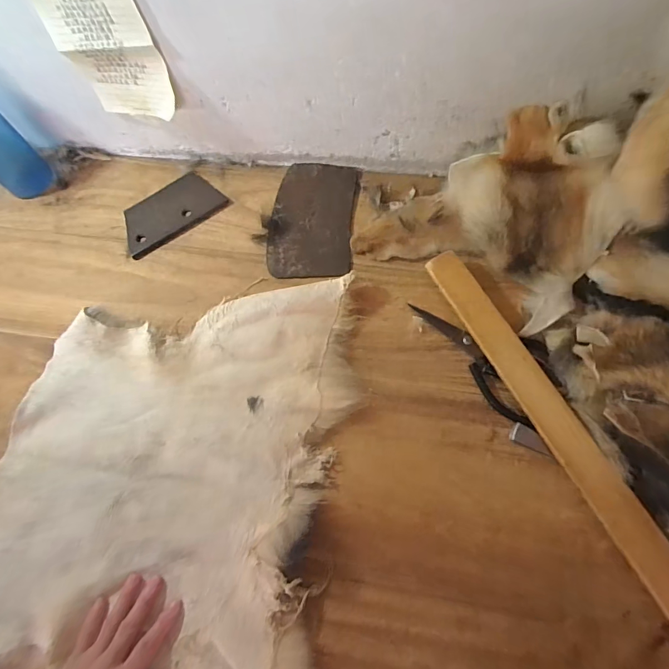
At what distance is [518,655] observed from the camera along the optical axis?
15.67 inches

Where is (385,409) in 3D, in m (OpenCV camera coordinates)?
(0.066, 0.097, 0.499)

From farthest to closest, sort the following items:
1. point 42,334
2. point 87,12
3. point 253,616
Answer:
1. point 42,334
2. point 87,12
3. point 253,616

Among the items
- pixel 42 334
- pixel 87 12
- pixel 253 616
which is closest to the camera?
pixel 253 616

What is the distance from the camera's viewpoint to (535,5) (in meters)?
0.401

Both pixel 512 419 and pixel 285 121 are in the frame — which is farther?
pixel 285 121

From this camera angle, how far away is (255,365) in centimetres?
53.0

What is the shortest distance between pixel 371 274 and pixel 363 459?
263mm

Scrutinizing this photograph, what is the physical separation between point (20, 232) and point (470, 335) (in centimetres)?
75.5

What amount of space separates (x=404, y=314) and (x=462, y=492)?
240mm

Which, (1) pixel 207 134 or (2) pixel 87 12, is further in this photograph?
(1) pixel 207 134

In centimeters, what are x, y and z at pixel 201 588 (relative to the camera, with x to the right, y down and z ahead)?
(-15.0, 28.6, 42.5)

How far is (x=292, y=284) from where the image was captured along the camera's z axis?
57.5 centimetres

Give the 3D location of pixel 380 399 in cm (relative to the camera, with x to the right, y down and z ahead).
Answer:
(5.9, 8.5, 50.2)

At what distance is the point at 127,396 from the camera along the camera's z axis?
1.703 feet

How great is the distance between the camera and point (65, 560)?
1.464ft

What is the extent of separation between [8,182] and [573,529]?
97.9 centimetres

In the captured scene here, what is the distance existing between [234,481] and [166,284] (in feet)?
1.066

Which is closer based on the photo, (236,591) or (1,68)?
(236,591)

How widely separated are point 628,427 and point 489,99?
0.425m

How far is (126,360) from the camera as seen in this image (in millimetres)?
540

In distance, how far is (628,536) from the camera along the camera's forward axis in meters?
0.414

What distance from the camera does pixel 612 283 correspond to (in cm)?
50.6
